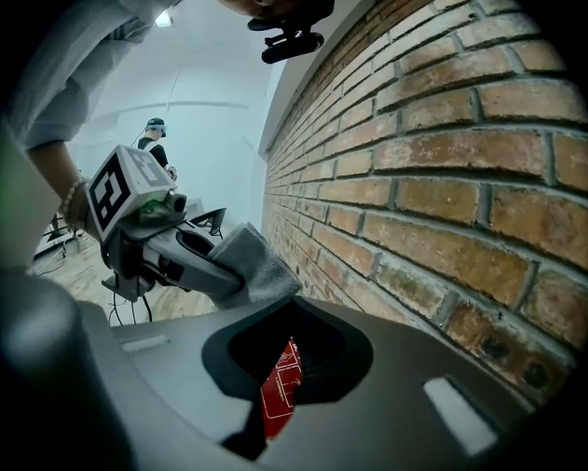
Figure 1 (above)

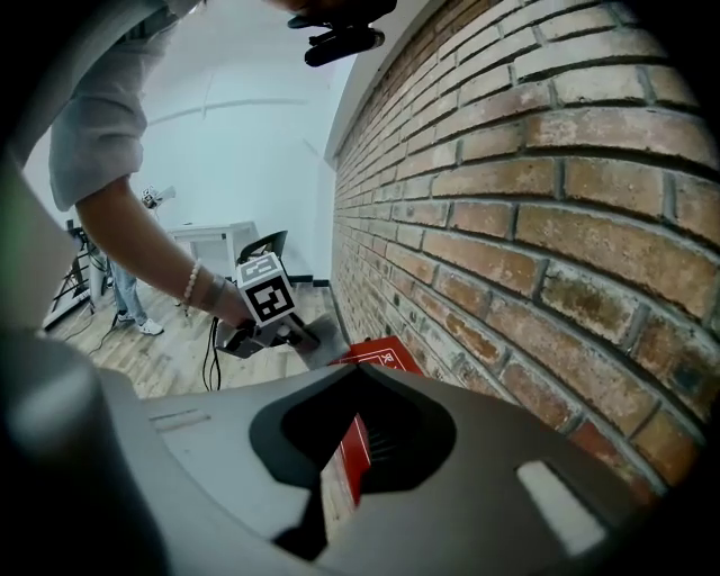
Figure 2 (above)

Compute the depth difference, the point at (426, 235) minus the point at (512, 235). 171 millimetres
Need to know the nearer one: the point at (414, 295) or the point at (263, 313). The point at (263, 313)
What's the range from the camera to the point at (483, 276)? 218 millimetres
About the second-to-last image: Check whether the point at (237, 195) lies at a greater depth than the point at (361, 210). Yes
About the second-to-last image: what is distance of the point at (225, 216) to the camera 1832 millimetres
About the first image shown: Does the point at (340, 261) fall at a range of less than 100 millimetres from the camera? No
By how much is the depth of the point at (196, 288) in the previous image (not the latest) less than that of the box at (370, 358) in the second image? 240 millimetres
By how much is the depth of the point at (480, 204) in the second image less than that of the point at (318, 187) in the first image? 193 millimetres
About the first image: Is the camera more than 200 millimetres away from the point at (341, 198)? Yes
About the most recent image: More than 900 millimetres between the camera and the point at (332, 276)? Yes
